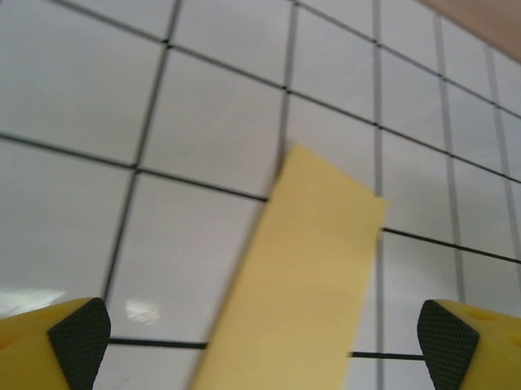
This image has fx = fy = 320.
[request] From where the fingers are now, what move reaches the yellow paper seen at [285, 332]? Give all three directions.
[reply] 0.02 m right; 0.11 m down; 0.08 m forward.
